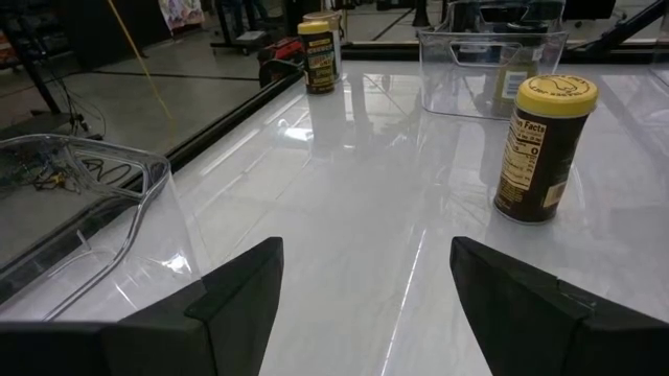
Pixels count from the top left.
Operator: Okay, and how long is the yellow-lidded spice jar at [545, 146]? (in centimeters)
Robot: 11.5
